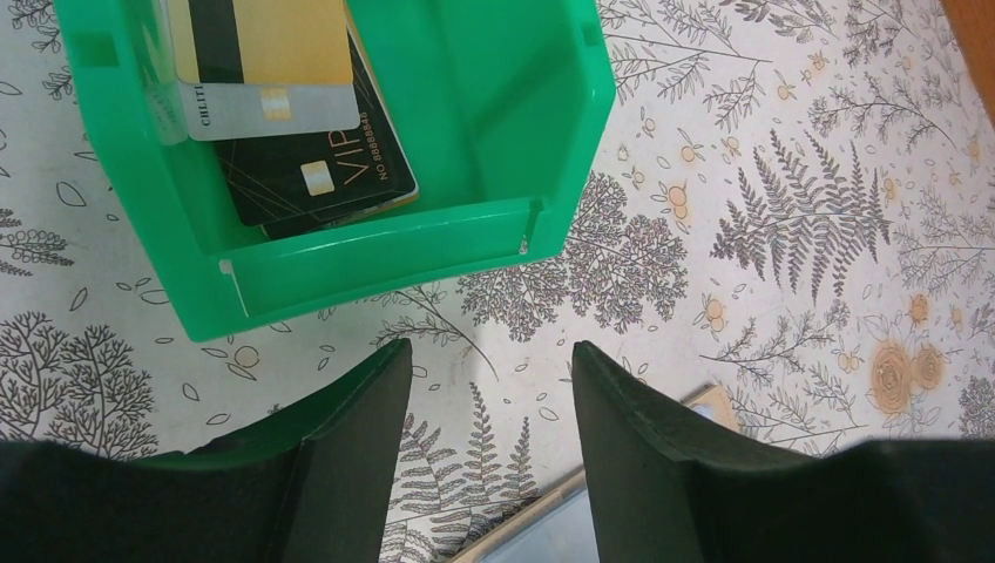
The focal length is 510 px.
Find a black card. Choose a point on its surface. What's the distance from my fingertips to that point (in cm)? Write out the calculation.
Where the fingertips would meet: at (492, 350), depth ≈ 14.9 cm
Black card: at (295, 175), depth ≈ 16.8 cm
Forward = object depth - fingertip depth = 16.8 - 14.9 = 1.9 cm
Right of the fingertips ≈ -6.6 cm
Down from the fingertips ≈ -5.6 cm
Straight-line distance = √(forward² + right² + down²) = √(1.9² + (-6.6)² + (-5.6)²) = 8.9 cm
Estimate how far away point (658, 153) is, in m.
0.247
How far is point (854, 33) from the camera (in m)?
0.321
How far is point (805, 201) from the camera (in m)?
0.289
